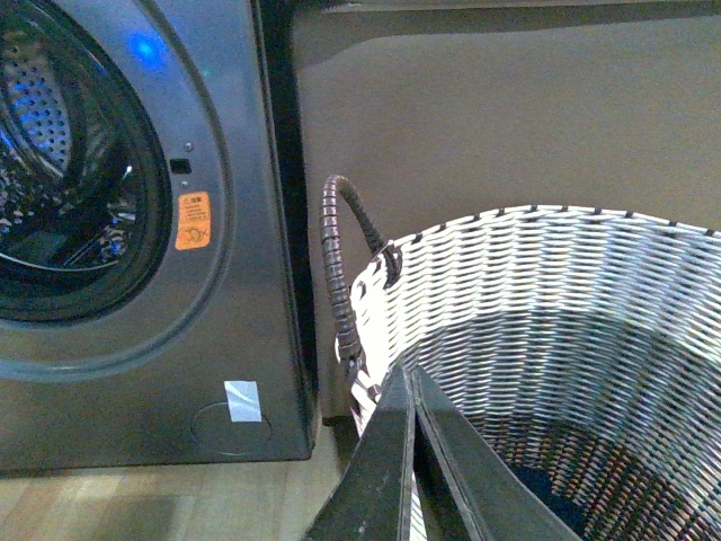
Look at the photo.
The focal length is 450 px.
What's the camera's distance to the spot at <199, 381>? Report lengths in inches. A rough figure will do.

21

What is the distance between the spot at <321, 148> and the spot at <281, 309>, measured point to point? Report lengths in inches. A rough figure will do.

7

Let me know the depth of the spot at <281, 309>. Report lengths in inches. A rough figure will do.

19

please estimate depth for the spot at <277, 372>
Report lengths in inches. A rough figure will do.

21

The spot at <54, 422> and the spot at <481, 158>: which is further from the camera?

spot at <54, 422>

